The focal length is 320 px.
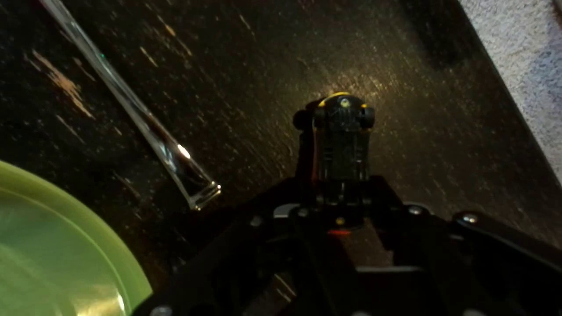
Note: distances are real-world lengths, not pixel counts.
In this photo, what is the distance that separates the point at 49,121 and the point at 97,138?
0.063 ft

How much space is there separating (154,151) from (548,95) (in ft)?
3.163

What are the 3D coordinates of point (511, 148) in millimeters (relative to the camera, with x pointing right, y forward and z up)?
(154, 217, 8)

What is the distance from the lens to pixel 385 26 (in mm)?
183

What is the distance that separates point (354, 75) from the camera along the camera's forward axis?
0.179 metres

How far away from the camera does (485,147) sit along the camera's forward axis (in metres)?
0.211

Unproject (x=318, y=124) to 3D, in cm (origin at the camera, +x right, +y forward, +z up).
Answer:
(1.6, 15.3, 1.7)

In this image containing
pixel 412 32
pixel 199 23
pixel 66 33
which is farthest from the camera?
pixel 412 32

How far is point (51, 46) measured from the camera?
0.135 m

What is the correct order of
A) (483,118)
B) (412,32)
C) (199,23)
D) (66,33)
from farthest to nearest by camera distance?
(483,118) > (412,32) > (199,23) > (66,33)

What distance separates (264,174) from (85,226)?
84 mm

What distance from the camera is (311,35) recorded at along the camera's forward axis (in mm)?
170

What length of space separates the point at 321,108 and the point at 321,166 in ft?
0.091

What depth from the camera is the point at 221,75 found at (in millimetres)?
157

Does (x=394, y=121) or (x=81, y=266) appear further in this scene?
(x=394, y=121)

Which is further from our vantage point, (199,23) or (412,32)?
(412,32)

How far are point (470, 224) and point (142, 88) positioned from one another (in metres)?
0.146

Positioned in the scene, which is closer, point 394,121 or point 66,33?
point 66,33

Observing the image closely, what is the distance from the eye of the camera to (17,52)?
13.2cm

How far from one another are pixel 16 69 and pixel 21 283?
9.1cm

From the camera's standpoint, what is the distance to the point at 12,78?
0.432ft

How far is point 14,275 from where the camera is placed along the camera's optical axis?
13.8cm

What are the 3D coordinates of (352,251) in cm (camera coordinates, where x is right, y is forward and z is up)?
(4.0, 18.8, -5.3)
